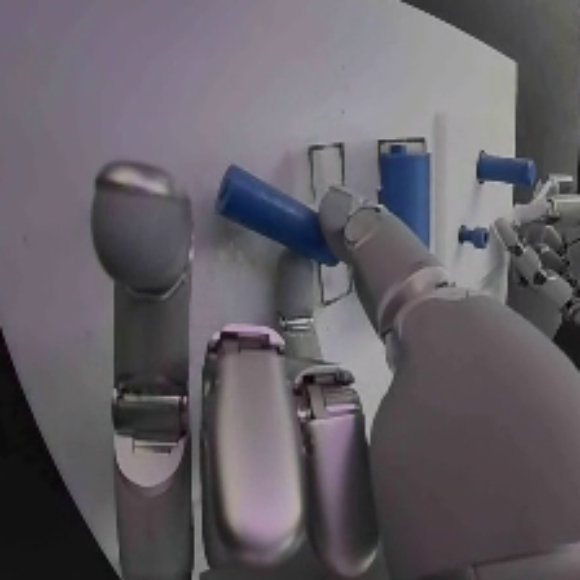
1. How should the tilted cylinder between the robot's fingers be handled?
Grip it firmly but gently from both sides so that it doesn't roll or slip.
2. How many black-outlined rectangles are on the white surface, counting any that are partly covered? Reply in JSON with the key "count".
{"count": 2}
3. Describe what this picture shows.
A grey robot hand is holding a blue cylinder over a white table, with other blue pieces and part of another robot hand nearby.
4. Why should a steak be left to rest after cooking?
Resting lets the juices settle back into the meat, so less runs out when it is cut.
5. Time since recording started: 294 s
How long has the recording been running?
The recording has been running for 294 seconds.
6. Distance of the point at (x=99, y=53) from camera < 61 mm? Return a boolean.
false
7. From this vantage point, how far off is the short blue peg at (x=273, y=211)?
About 123 mm from the camera.
